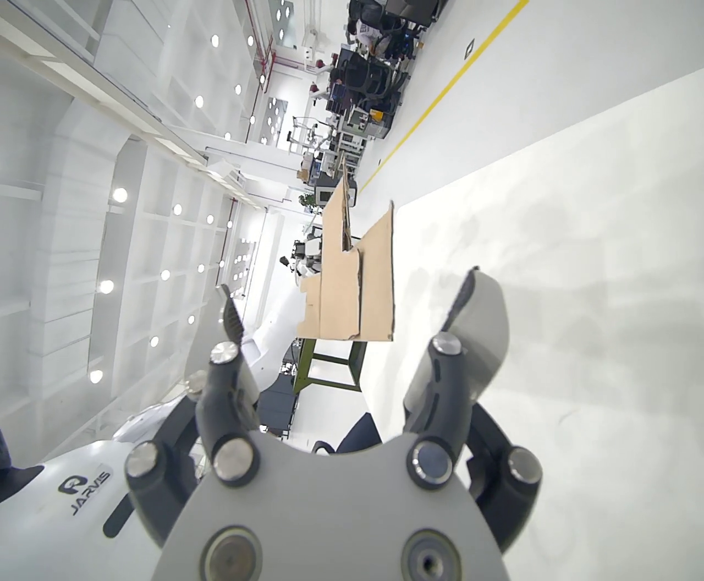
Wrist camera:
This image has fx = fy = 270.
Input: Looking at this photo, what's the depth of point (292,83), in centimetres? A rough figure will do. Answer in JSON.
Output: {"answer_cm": 695}
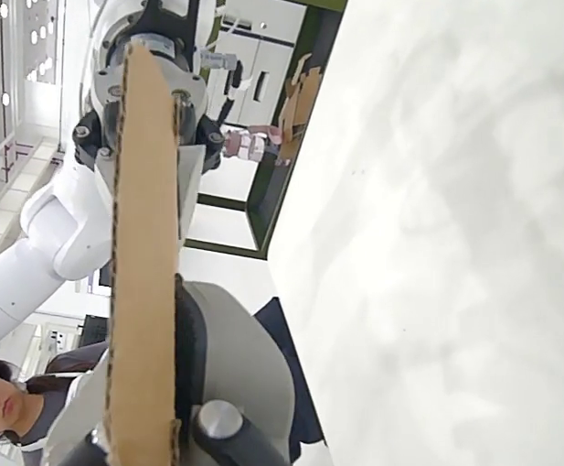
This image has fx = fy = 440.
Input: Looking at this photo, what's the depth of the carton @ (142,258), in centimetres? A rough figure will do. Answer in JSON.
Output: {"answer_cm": 9}
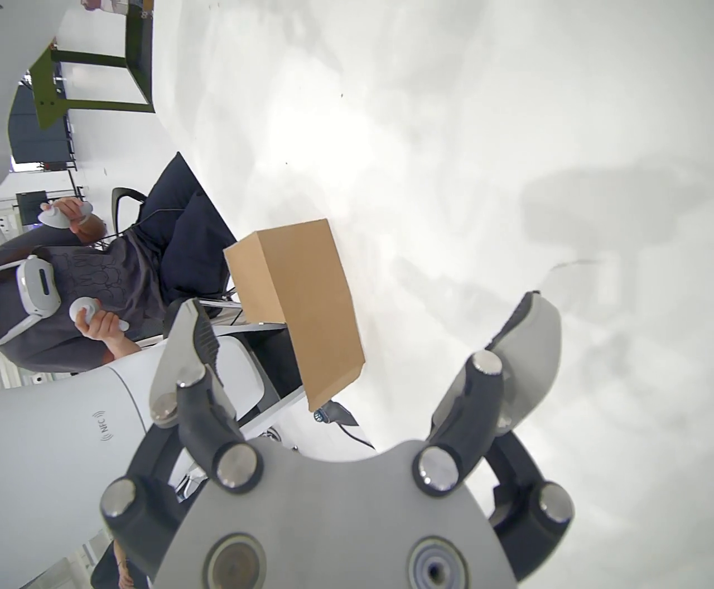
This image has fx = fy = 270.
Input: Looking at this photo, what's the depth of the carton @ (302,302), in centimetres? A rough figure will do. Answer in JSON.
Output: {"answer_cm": 24}
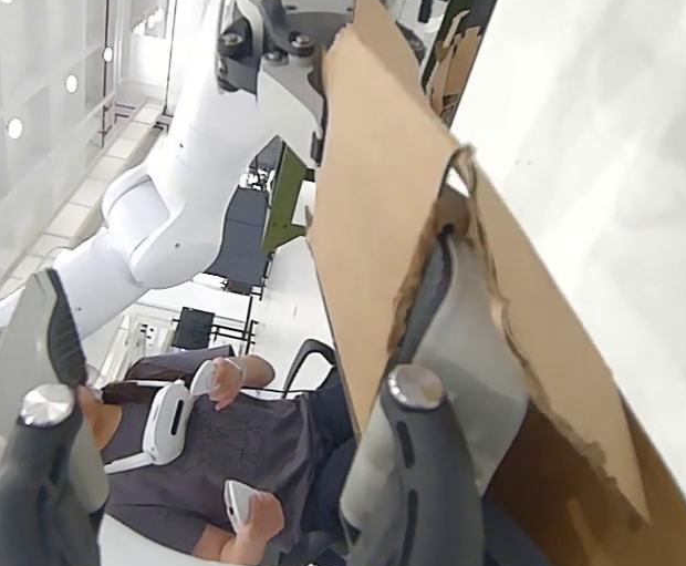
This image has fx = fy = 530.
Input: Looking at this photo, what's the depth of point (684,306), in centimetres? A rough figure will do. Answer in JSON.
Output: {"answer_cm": 31}
